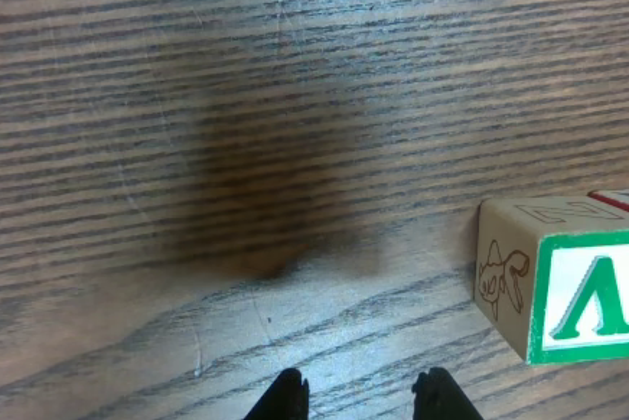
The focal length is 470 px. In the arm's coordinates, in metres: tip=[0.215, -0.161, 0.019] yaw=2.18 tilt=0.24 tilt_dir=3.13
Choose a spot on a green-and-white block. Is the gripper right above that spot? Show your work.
Green-and-white block: pixel (572, 254)
Where the gripper would land: (337, 325)
Gap right in the image ≈ 0.045 m
Gap up in the image ≈ 0.028 m
Image right, in the arm's axes = (cos(yaw), sin(yaw)) = (cos(2.18), sin(2.18)) = (-0.572, 0.820)
Image up, in the arm's axes = (-sin(yaw), cos(yaw)) = (-0.820, -0.572)
Move = gap right × image right + gap up × image up = 0.045 × (-0.572, 0.820) + 0.028 × (-0.820, -0.572) = (-0.049, 0.021) m
Target = tip + move = (0.215, -0.161) + (-0.049, 0.021) = (0.166, -0.140) m
Length of the move = √((-0.049)² + 0.021²) = 0.053 m
Lined up (within 0.02 m)? 0.053 ≥ 0.02, so no
